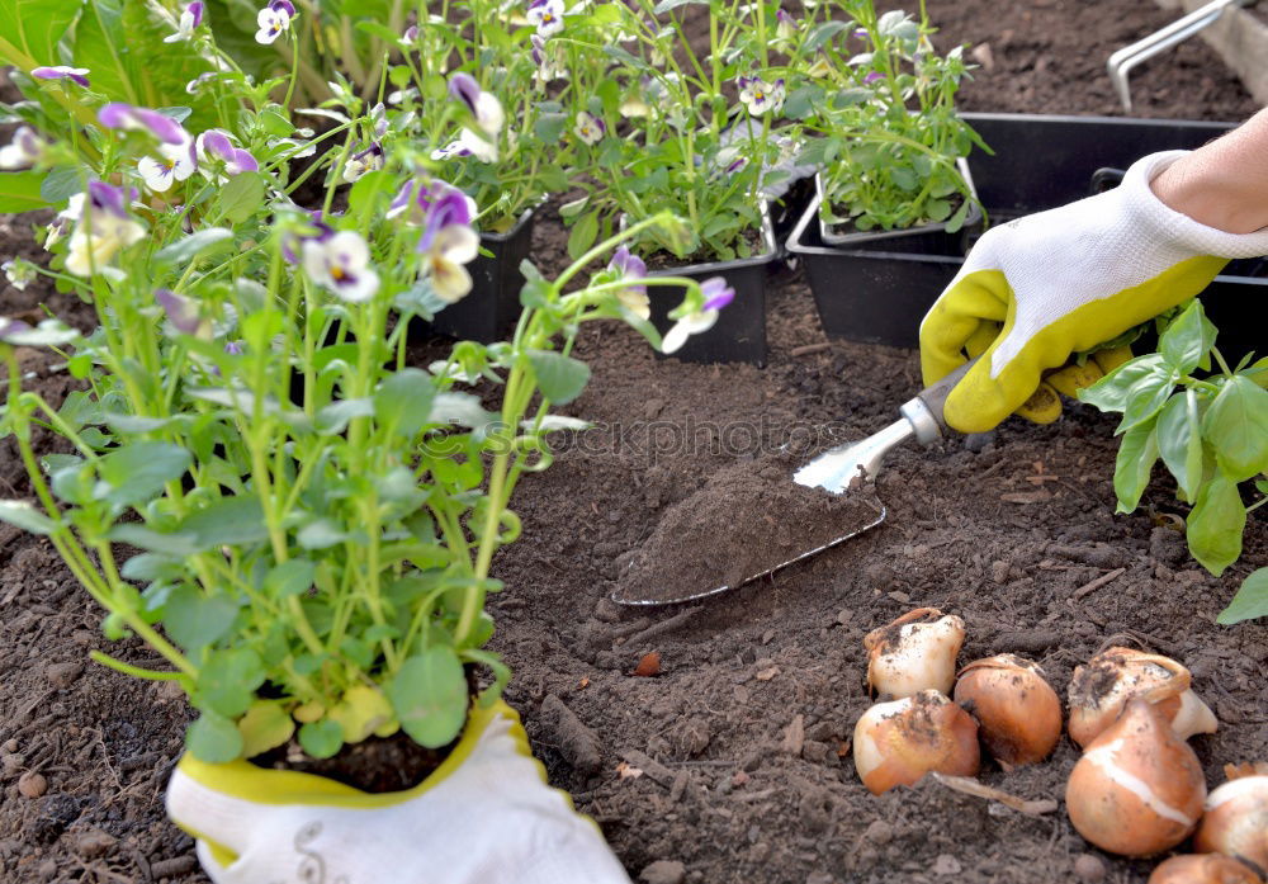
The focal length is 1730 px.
The mound of soil @ (738, 530) lies at roughly 74 centimeters from the camera.
From the hand trowel @ (834, 481) to the mound of soil @ (738, 530) it is 6 centimeters.
From the look of it, the wood chip @ (996, 794) is 59 centimeters from the camera.
In this photo, of the viola flower @ (449, 244) and the hand trowel @ (834, 481), the one closer to the camera is the viola flower.
The camera sees the point at (832, 395) at a depth of 85 centimeters.
The camera is separated from the point at (1098, 494) by 76 centimeters.
